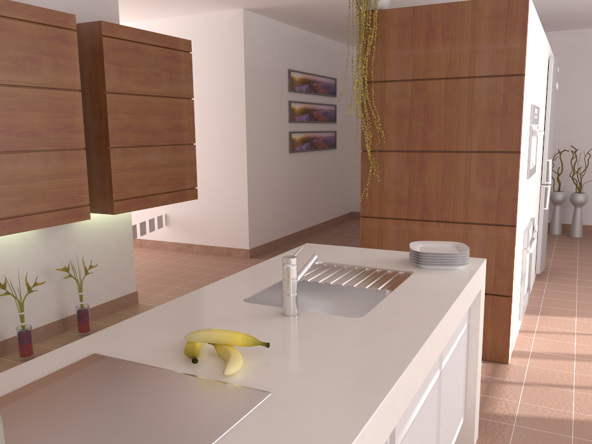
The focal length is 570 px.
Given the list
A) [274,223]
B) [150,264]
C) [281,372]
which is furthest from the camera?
[274,223]

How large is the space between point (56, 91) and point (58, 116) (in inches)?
5.4

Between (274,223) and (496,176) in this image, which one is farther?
(274,223)

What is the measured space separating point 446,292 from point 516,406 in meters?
1.23

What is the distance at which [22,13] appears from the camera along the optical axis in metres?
2.98

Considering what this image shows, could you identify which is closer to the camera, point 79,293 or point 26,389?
point 26,389

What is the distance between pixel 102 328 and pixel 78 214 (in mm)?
917

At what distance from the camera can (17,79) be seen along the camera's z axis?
2978 mm

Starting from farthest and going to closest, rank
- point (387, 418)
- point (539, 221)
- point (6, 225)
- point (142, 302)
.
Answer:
point (539, 221) → point (142, 302) → point (6, 225) → point (387, 418)

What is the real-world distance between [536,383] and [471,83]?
164 cm

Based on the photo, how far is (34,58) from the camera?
306 cm

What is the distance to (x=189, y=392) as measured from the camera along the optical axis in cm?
115

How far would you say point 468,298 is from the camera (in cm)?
197

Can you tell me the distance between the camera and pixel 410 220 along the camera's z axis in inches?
132

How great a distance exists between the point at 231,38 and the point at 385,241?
317cm

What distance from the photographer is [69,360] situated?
133 cm

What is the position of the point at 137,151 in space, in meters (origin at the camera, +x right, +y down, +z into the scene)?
(-1.06, -0.47, 3.82)

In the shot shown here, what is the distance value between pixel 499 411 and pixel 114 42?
3.06 m

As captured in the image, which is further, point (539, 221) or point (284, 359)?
point (539, 221)

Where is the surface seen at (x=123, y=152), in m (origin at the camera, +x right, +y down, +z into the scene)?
(-1.13, -0.45, 3.70)

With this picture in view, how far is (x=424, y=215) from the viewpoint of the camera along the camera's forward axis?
3293 mm

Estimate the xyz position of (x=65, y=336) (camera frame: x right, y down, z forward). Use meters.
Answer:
(-1.53, 0.76, 3.74)

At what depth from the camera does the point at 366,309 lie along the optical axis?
1.95 metres
